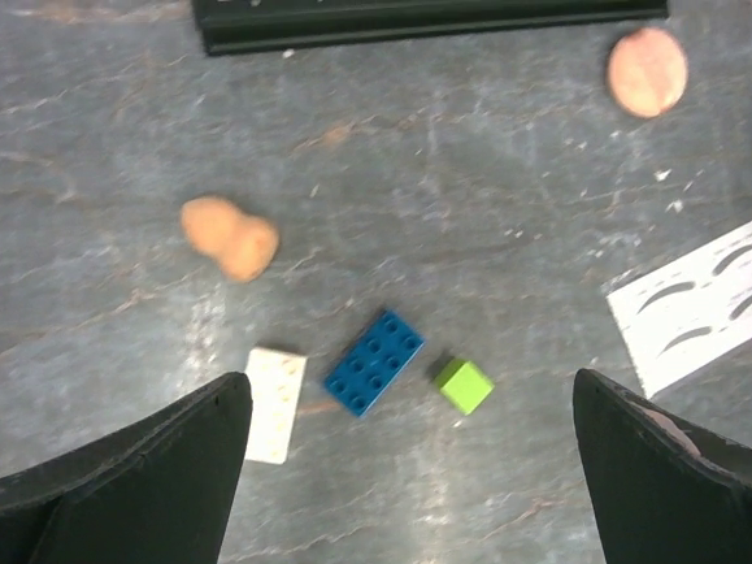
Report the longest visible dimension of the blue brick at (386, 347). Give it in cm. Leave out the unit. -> 6.2
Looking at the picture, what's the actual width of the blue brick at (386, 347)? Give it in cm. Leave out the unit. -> 3.3
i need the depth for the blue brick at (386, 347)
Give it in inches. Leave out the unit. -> 13.7
